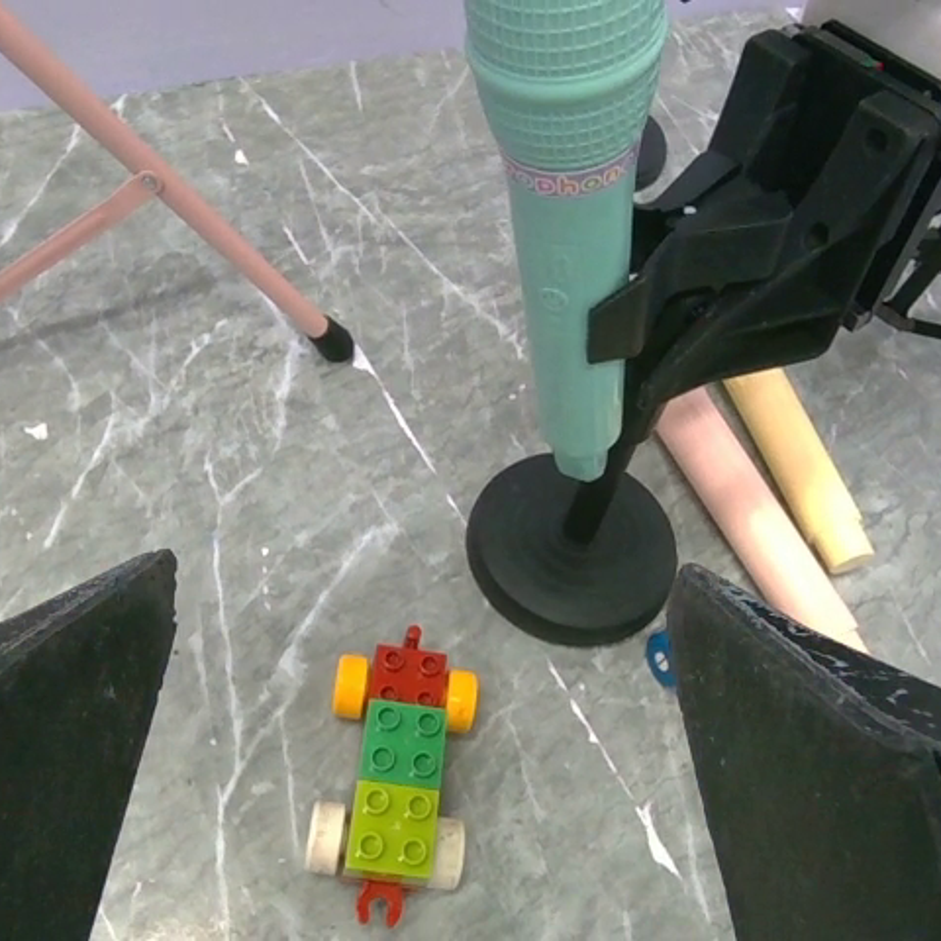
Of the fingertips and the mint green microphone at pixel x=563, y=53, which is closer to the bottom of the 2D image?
The fingertips
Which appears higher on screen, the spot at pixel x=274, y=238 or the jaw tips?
The spot at pixel x=274, y=238
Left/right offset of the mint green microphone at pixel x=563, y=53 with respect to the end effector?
Right by 0.029 metres
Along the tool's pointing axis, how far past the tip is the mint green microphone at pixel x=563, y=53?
0.107 metres
